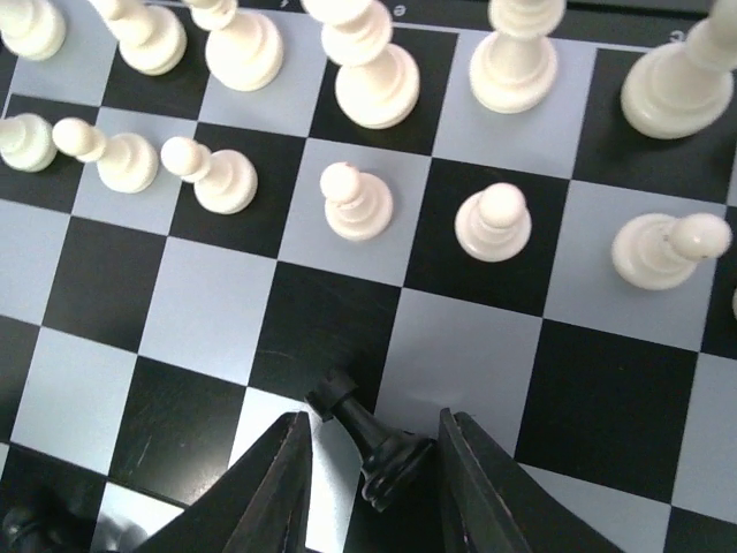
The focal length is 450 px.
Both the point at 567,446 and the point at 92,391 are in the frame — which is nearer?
the point at 567,446

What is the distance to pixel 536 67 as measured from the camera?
0.094 meters

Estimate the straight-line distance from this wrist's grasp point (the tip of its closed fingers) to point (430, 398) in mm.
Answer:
16

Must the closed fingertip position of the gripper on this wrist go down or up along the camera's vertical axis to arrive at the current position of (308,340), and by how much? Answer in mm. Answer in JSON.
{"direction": "up", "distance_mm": 19}

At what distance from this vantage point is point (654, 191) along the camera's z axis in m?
0.097

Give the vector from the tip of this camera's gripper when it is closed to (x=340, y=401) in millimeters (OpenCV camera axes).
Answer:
(-7, -7, 2)

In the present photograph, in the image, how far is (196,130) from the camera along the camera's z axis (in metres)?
0.119

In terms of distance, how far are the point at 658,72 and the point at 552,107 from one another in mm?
21

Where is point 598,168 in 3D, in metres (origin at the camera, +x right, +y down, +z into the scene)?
(0.052, -0.024, 0.099)

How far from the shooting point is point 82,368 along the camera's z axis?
118mm

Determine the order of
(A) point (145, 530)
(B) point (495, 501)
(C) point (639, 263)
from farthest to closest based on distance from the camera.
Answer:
(A) point (145, 530)
(C) point (639, 263)
(B) point (495, 501)

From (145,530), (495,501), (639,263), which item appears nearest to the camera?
(495,501)

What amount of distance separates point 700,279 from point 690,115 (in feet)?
0.111

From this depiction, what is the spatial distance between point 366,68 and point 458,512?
0.090m

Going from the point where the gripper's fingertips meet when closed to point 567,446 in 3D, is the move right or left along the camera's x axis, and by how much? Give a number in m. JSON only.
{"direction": "right", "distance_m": 0.041}

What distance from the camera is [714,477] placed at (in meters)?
0.090

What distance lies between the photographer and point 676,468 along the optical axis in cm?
9.1

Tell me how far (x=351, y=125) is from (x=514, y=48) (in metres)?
0.040

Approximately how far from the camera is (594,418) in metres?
0.094

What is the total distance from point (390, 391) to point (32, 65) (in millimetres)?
140

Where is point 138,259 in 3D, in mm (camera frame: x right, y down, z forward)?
(-60, -4, 118)

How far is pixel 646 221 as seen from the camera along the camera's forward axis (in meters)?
0.091

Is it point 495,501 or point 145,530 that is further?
point 145,530

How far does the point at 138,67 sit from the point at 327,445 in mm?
110

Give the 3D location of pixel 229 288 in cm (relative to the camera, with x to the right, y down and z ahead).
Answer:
(-3.4, 0.3, 11.3)

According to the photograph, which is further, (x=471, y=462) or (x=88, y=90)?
(x=88, y=90)

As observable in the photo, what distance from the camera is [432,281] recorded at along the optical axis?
103 mm
